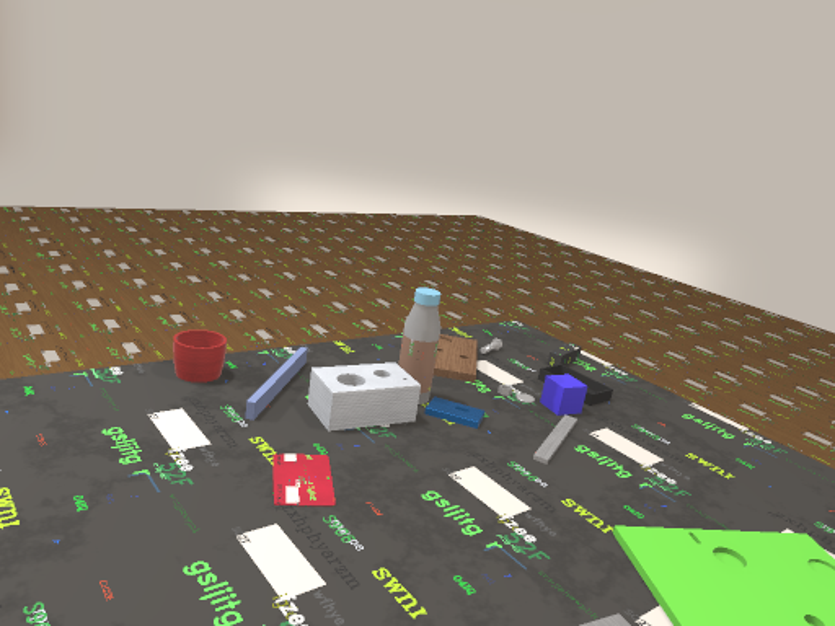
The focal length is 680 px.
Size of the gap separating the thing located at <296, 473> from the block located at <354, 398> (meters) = 0.052
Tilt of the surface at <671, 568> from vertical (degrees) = 90
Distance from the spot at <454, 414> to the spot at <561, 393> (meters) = 0.150
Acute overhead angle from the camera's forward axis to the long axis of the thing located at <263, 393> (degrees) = 7
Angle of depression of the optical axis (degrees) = 17
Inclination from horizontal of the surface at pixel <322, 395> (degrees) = 89
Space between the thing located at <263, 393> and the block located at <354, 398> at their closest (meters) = 0.040
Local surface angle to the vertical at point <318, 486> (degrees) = 90
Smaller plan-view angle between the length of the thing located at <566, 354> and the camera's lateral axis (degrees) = 52
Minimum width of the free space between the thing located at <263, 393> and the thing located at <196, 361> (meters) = 0.065
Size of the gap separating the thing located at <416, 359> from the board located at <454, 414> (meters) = 0.007
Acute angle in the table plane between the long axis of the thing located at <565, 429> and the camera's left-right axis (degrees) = 63
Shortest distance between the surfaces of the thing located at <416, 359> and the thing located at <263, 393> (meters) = 0.127
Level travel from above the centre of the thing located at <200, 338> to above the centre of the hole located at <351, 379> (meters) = 0.195
